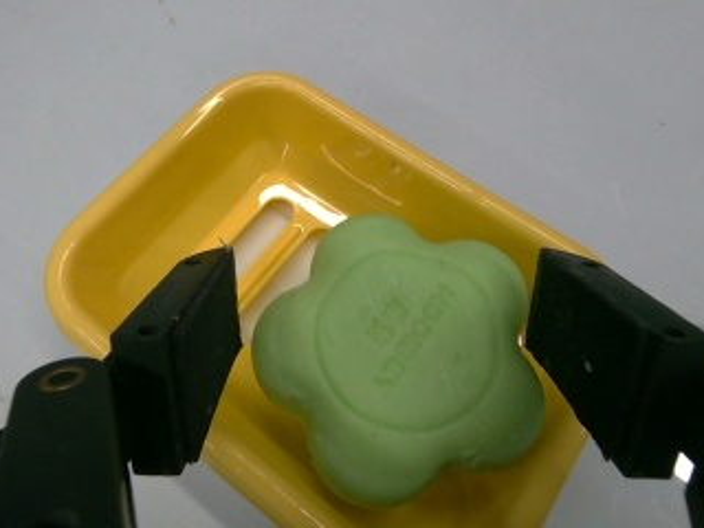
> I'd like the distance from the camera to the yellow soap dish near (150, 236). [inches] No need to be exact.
Estimated at 5 inches.
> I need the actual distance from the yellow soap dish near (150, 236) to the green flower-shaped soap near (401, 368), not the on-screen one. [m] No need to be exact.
That's roughly 0.08 metres.
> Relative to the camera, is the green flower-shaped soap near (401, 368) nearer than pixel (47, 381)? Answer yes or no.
no
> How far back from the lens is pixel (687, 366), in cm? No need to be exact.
7 centimetres, roughly.
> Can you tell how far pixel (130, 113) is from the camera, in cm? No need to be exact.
It's about 18 centimetres away.
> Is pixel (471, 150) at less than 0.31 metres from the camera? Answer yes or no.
yes
